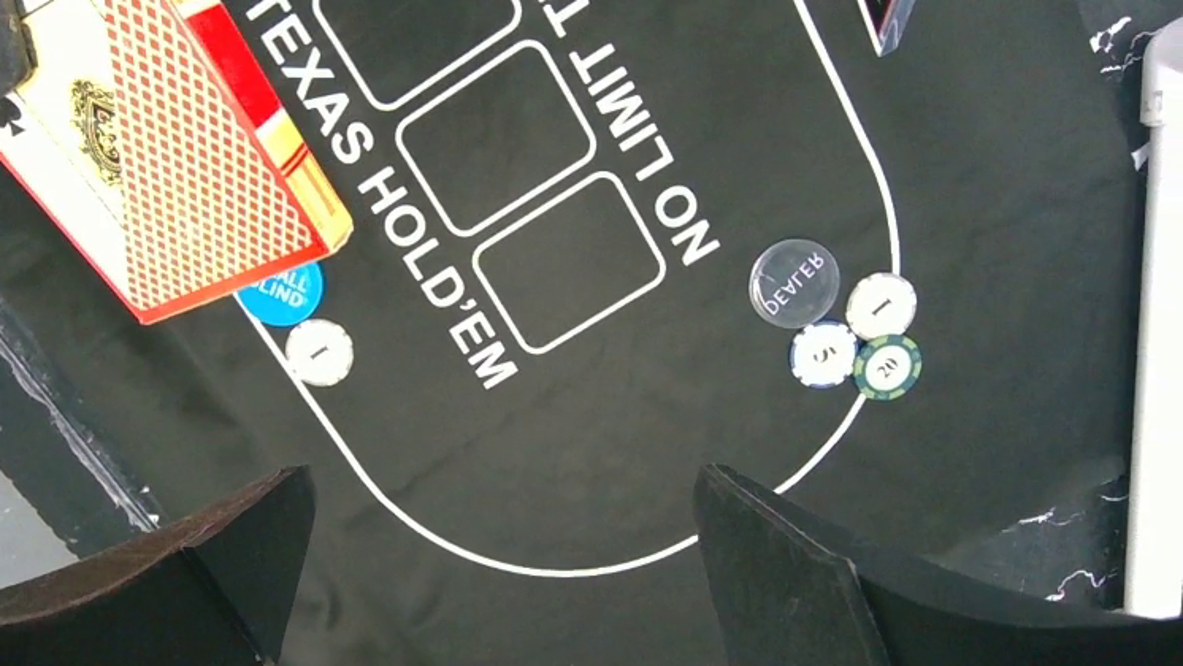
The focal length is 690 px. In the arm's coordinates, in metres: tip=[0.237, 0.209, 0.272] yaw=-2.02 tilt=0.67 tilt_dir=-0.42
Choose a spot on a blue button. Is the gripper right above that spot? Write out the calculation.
Blue button: pixel (284, 300)
Going straight down, the gripper lands at: (510, 330)
Error right in the picture ≈ -0.129 m
Error up in the picture ≈ 0.017 m
Picture right, in the arm's axes = (cos(yaw), sin(yaw)) = (cos(-2.02), sin(-2.02)) = (-0.434, -0.901)
Picture up, in the arm's axes = (-sin(yaw), cos(yaw)) = (0.901, -0.434)
Move = error right × picture right + error up × picture up = -0.129 × (-0.434, -0.901) + 0.017 × (0.901, -0.434) = (0.071, 0.109) m
Goal = tip + move = (0.237, 0.209) + (0.071, 0.109) = (0.308, 0.318) m
Length of the move = √(0.071² + 0.109²) = 0.130 m
Lined up (within 0.02 m)? 0.130 ≥ 0.02, so no
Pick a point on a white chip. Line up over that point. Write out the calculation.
White chip: pixel (825, 341)
Going straight down, the gripper lands at: (510, 330)
Error right in the picture ≈ 0.183 m
Error up in the picture ≈ -0.006 m
Picture right, in the arm's axes = (cos(yaw), sin(yaw)) = (cos(-2.02), sin(-2.02)) = (-0.434, -0.901)
Picture up, in the arm's axes = (-sin(yaw), cos(yaw)) = (0.901, -0.434)
Move = error right × picture right + error up × picture up = 0.183 × (-0.434, -0.901) + (-0.006) × (0.901, -0.434) = (-0.085, -0.162) m
Goal = tip + move = (0.237, 0.209) + (-0.085, -0.162) = (0.152, 0.047) m
Length of the move = √((-0.085)² + (-0.162)²) = 0.183 m
Lined up before the move (within 0.02 m)? 0.183 ≥ 0.02, so no
